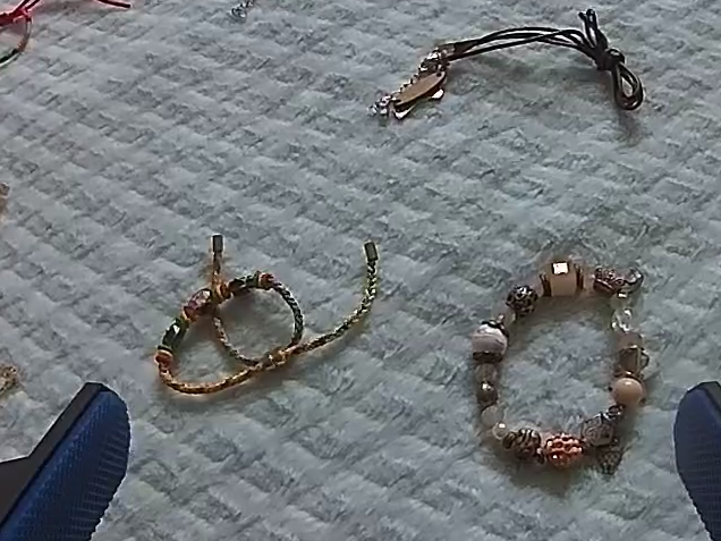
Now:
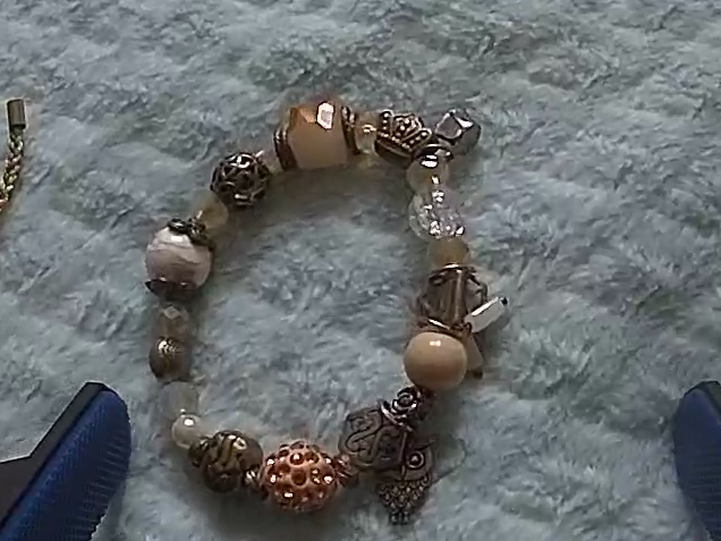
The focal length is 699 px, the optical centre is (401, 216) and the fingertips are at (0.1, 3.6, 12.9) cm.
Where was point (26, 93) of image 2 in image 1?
[370, 237]
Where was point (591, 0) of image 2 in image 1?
[698, 204]
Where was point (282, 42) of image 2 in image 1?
[536, 223]
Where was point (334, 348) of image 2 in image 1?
[573, 388]
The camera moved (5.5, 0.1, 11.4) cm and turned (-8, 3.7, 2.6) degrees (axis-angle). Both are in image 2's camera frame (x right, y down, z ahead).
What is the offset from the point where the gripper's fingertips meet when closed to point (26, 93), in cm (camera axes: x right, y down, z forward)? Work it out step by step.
In image 1: (370, 237)
Lens distortion: too large to triangulate
Depth ~ 14.1 cm
Right of the camera ~ -8.6 cm
Down from the camera ~ -2.8 cm
Offset = (right, down, depth) - fingertips = (-8.6, -2.8, 14.1) - (0.1, 3.6, 12.9) = (-8.7, -6.4, 1.2) cm
Would the fingertips close on that exact spot? no
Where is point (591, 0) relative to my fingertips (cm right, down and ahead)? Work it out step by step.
In image 1: (698, 204)
Lens distortion: too large to triangulate
Depth ~ 13.7 cm
Right of the camera ~ 4.0 cm
Down from the camera ~ -4.5 cm
Offset = (right, down, depth) - fingertips = (4.0, -4.5, 13.7) - (0.1, 3.6, 12.9) = (3.9, -8.1, 0.8) cm
Would the fingertips close on that exact spot? no
